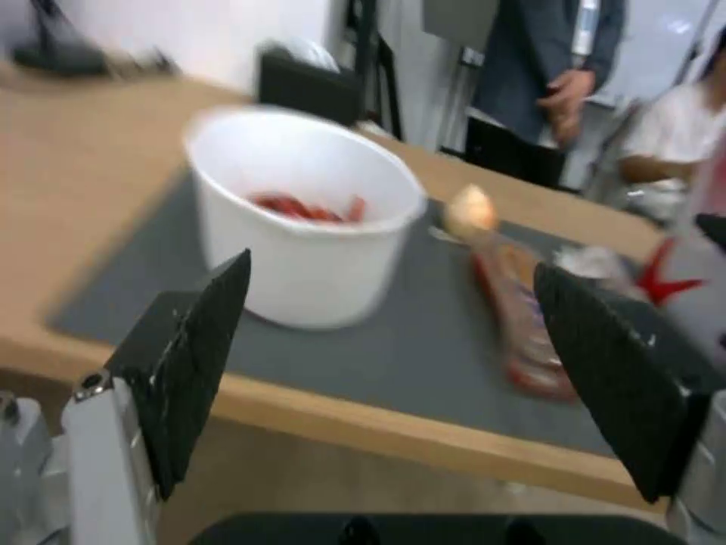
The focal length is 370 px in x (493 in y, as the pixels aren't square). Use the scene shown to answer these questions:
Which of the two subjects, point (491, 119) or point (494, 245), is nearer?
point (494, 245)

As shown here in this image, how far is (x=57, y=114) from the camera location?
0.523 meters

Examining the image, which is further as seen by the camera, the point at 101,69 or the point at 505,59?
the point at 505,59

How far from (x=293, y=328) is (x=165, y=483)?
262 mm

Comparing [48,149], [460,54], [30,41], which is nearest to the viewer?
[48,149]

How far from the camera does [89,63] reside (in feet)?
2.085

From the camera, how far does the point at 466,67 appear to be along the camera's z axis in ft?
8.996

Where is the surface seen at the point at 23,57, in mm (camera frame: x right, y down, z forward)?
(-550, -266, 595)

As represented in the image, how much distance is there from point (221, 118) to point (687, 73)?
347.3 cm

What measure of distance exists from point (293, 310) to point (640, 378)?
269 millimetres

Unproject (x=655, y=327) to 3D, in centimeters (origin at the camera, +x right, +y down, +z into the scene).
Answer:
(6.8, 0.9, 8.4)

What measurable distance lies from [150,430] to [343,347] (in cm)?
26.6

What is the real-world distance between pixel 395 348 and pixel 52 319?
28.0 cm

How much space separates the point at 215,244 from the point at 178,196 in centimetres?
16.2

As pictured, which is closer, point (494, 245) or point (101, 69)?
point (494, 245)

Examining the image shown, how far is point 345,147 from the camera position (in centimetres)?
46.2

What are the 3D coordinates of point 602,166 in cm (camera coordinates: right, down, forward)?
(134.7, -45.8, 205.8)

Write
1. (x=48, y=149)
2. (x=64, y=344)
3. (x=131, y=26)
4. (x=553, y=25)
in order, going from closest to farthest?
(x=64, y=344)
(x=48, y=149)
(x=131, y=26)
(x=553, y=25)

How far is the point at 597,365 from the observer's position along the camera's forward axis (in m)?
0.093

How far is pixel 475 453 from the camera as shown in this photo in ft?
0.977

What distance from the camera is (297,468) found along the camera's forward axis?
1117 millimetres

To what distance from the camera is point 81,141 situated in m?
0.488

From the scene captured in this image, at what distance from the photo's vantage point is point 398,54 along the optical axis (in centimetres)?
279.1
